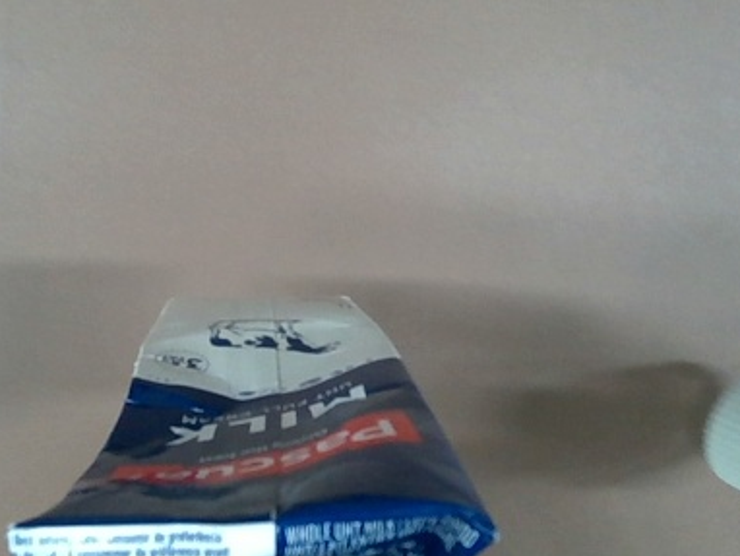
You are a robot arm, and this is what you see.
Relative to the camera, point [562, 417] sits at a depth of 50 cm.
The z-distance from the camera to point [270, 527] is 10 cm.
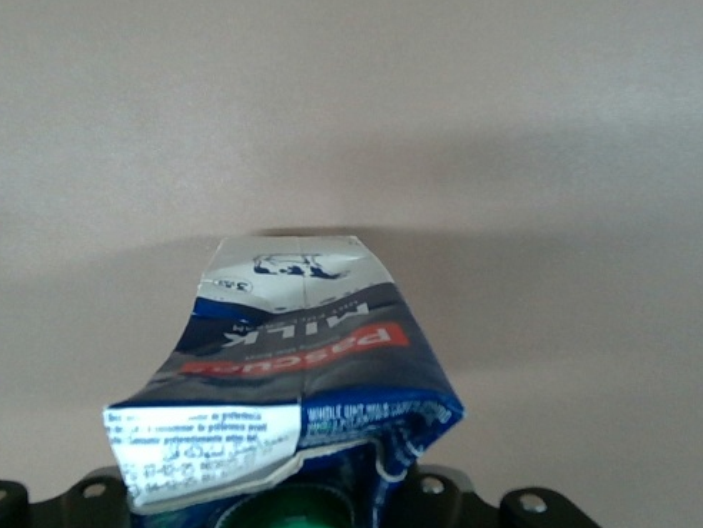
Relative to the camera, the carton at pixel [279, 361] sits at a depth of 12 cm.
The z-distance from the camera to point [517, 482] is 36 cm.
